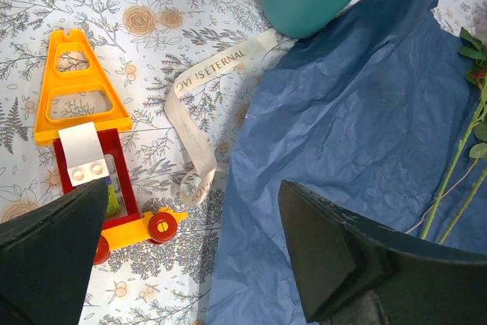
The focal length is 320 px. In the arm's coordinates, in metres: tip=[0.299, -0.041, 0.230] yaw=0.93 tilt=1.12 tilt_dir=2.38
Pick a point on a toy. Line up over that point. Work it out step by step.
Toy: at (84, 139)
Where the gripper would land: (146, 209)
Error right in the image ≈ -0.064 m
Error up in the image ≈ 0.058 m
Image right, in the arm's axes = (cos(yaw), sin(yaw)) = (cos(0.93), sin(0.93)) = (0.598, 0.802)
Image up, in the arm's axes = (-sin(yaw), cos(yaw)) = (-0.802, 0.598)
Move = error right × image right + error up × image up = -0.064 × (0.598, 0.802) + 0.058 × (-0.802, 0.598) = (-0.085, -0.017) m
Target = tip + move = (0.299, -0.041) + (-0.085, -0.017) = (0.214, -0.058) m
Distance to move = √((-0.085)² + (-0.017)²) = 0.087 m
Already lined up (within 0.02 m)? 0.087 ≥ 0.02, so no
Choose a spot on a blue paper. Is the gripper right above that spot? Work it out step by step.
Blue paper: at (365, 105)
Where the gripper would land: (146, 209)
Error right in the image ≈ 0.276 m
Error up in the image ≈ 0.135 m
Image right, in the arm's axes = (cos(yaw), sin(yaw)) = (cos(0.93), sin(0.93)) = (0.598, 0.802)
Image up, in the arm's axes = (-sin(yaw), cos(yaw)) = (-0.802, 0.598)
Move = error right × image right + error up × image up = 0.276 × (0.598, 0.802) + 0.135 × (-0.802, 0.598) = (0.057, 0.302) m
Target = tip + move = (0.299, -0.041) + (0.057, 0.302) = (0.356, 0.261) m
Distance to move = √(0.057² + 0.302²) = 0.307 m
Lined up (within 0.02 m)? 0.307 ≥ 0.02, so no
